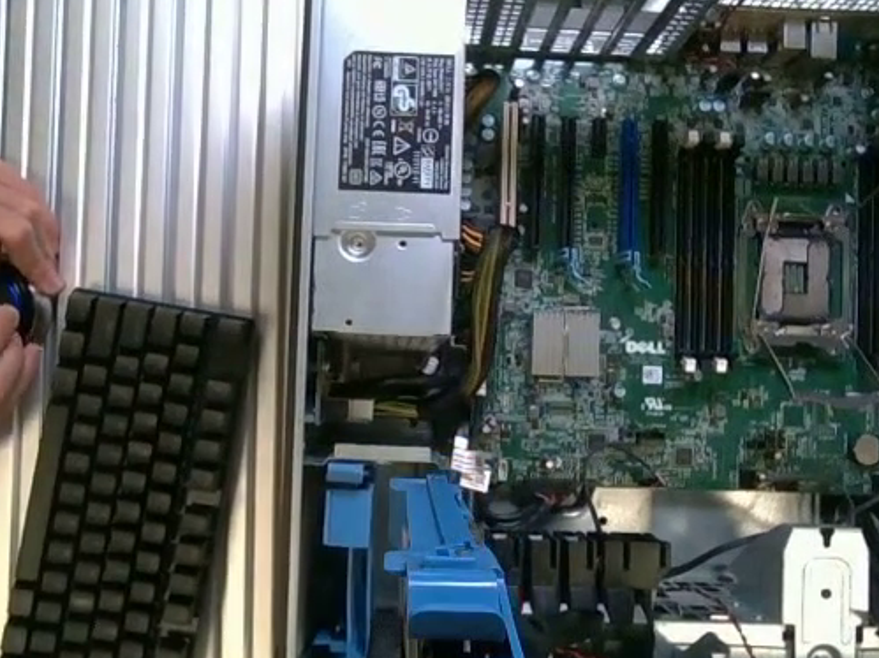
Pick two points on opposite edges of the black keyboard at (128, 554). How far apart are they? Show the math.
Real size ≈ 12.0 cm
Edge pixels: (25, 534), (206, 570)
Apparent size = √((206 − 25)² + (570 − 534)²) = 185 px
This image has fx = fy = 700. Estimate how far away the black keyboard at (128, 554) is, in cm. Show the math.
Distance = focal length × real size / apparent size = 700 × 12.0 / 185 = 45.4 cm
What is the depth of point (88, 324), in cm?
45.1
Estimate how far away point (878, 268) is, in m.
0.464
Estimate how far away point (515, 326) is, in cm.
46.3
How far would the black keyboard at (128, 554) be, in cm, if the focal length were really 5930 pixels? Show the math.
Distance = focal length × real size / apparent size = 5930 × 12.0 / 185 = 384.6 cm
